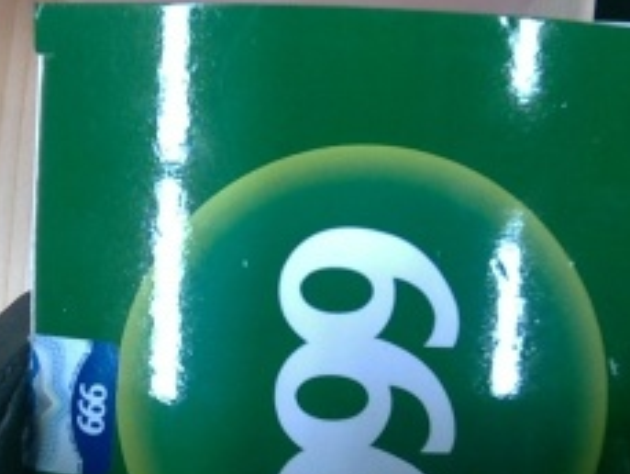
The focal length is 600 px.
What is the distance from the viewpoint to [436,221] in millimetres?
72

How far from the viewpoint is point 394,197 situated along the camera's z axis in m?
0.072

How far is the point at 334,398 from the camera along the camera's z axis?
7.0 cm

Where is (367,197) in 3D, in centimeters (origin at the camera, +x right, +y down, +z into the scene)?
(0.6, -0.5, 7.2)

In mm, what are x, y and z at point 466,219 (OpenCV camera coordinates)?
(18, -2, 73)

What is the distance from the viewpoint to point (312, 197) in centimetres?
7.2

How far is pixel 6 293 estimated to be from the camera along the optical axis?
241 mm

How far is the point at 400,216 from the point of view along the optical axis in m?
0.072

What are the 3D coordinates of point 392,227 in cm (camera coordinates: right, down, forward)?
(0.9, -0.1, 7.2)

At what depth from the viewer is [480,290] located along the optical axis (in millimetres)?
72

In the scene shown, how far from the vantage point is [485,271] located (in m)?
0.072

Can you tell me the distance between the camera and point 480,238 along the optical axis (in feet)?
0.238
